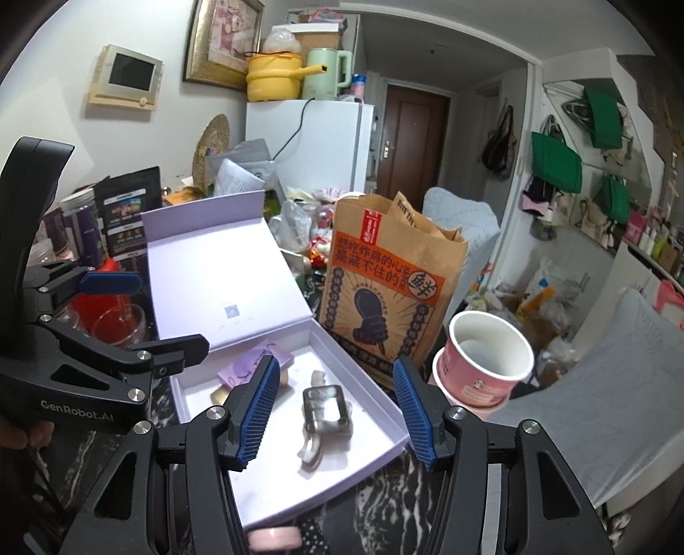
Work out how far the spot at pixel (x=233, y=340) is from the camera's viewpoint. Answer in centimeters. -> 32.7 centimeters
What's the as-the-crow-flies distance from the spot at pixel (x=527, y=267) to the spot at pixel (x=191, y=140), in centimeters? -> 225.3 centimeters
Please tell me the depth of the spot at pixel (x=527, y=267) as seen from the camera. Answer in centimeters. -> 167.9 centimeters
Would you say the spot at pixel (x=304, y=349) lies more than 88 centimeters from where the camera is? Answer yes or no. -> no
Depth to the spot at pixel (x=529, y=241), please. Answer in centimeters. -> 156.9 centimeters
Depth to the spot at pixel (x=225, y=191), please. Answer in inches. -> 21.3 inches
